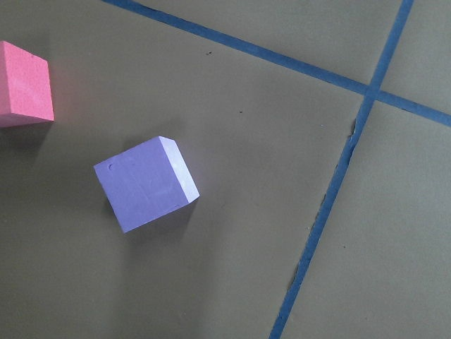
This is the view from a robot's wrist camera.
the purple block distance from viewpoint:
0.26 metres
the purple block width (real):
0.08 metres
